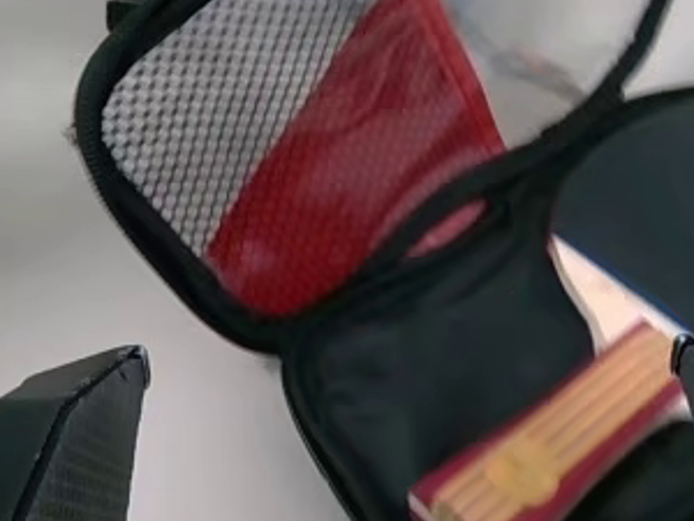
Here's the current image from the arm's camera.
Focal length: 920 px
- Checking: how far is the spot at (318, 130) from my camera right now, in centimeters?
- ~27.4 centimeters.
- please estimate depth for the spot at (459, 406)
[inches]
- ~10.9 inches.
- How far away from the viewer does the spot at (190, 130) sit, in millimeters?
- ~244 millimeters.
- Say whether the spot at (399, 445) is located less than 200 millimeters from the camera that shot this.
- No.
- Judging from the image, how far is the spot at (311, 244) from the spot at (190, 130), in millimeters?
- ~62 millimeters.
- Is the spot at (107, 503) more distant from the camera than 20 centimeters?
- No.
